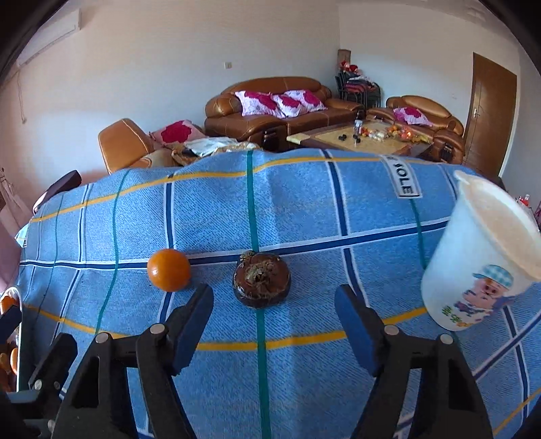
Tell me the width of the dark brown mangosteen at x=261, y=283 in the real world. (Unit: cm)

4.1 centimeters.

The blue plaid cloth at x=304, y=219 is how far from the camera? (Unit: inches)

6.8 inches.

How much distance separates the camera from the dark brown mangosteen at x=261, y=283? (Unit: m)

0.136 meters.

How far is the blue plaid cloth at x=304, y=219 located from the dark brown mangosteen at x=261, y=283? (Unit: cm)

6.7 centimeters.

